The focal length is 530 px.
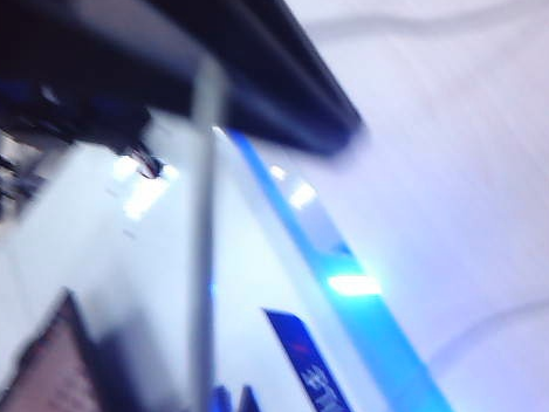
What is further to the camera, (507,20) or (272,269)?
(272,269)

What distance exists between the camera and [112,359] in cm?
54.9

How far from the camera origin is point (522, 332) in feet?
0.944

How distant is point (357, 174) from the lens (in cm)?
35.4

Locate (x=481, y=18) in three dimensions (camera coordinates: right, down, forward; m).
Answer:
(0.121, -0.110, 0.306)

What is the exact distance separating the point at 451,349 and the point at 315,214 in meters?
0.128

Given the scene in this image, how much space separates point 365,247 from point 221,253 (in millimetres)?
141

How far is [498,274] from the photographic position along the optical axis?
29.6 centimetres

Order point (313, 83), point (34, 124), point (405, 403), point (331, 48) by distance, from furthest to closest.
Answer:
point (34, 124)
point (331, 48)
point (405, 403)
point (313, 83)

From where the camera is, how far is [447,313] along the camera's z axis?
0.314 m

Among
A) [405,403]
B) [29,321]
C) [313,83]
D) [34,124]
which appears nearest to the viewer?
[313,83]

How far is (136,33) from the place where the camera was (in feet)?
0.277

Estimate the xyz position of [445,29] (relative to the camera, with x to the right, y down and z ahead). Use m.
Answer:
(0.104, -0.108, 0.320)

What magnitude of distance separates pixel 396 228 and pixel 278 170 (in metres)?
0.110

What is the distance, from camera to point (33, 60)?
0.089 meters

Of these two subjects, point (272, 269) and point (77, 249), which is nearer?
point (272, 269)

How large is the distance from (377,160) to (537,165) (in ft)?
0.317

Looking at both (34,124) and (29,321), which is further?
(29,321)

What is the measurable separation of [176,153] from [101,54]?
40.4 centimetres

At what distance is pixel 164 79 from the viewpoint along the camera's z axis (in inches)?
3.44

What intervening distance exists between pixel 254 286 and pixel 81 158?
0.286 meters

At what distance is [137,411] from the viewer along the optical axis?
20.35 inches

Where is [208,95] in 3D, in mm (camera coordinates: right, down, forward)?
(-11, -18, 89)
